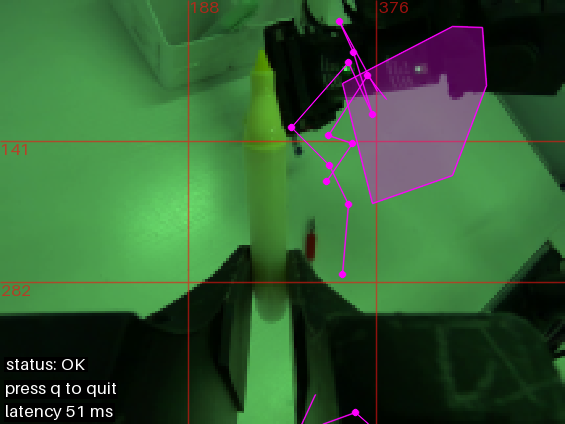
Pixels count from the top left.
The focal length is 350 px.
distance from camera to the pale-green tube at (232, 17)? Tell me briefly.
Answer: About 0.362 m from the camera.
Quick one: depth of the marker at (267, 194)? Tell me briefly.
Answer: Depth: 0.117 m.
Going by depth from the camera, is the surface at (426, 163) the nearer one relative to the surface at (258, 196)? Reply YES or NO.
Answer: NO
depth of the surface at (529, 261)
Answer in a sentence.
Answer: The depth is 0.542 m.
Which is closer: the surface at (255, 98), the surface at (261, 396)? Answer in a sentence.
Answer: It looks like the surface at (255, 98) is nearer.
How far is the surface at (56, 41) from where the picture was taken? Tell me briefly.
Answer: Approximately 0.374 m.
